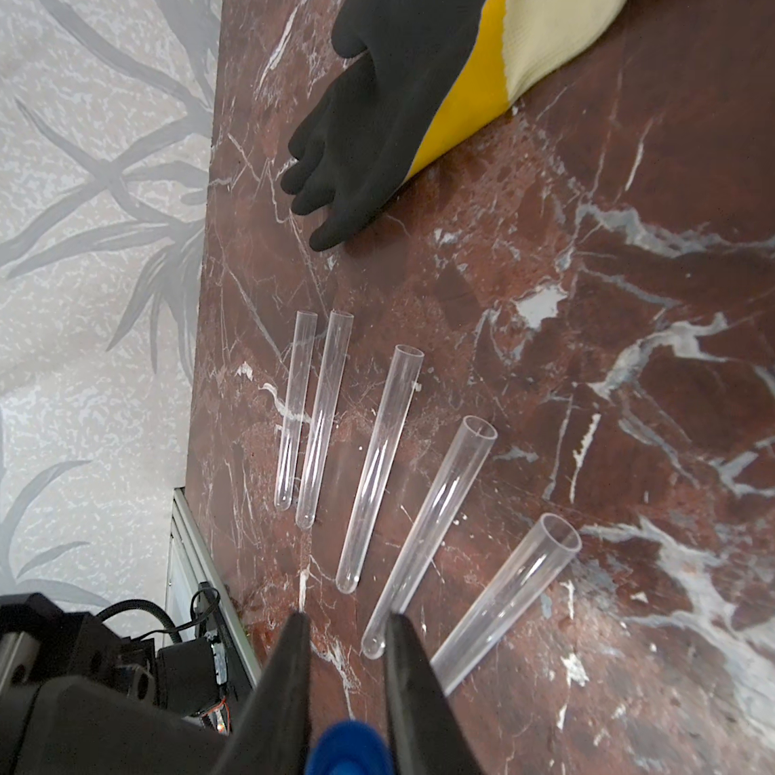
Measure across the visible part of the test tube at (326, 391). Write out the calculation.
Real size ≈ 15.9 cm
Edges: (301, 527), (342, 312)
Size in pixels = √((342 − 301)² + (527 − 312)²) = 219 px
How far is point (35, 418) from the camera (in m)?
0.632
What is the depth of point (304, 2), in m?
0.371
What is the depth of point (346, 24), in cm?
26.3
